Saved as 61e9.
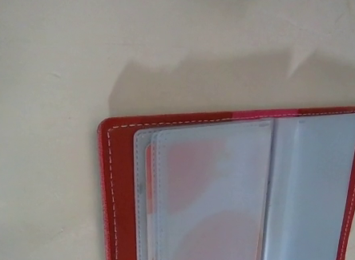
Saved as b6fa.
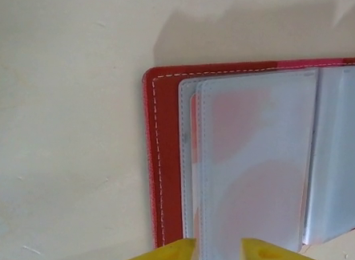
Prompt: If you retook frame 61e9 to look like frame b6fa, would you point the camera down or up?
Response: down

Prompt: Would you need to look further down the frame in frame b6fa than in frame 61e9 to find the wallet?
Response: no

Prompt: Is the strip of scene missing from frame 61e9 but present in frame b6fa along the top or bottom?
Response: bottom

